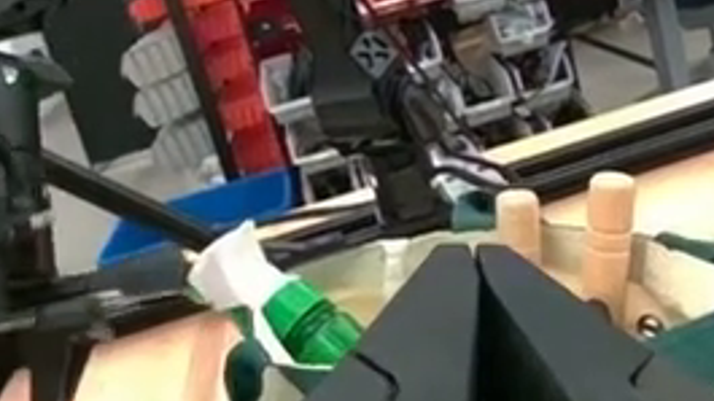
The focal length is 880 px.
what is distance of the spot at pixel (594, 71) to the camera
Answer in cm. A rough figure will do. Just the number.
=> 408
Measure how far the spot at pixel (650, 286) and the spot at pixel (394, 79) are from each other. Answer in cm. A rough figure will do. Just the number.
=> 41
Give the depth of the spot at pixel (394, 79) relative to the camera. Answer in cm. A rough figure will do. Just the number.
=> 70
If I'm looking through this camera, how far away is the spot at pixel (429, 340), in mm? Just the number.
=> 78
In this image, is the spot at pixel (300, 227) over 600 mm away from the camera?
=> yes
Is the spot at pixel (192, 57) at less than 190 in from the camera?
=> yes
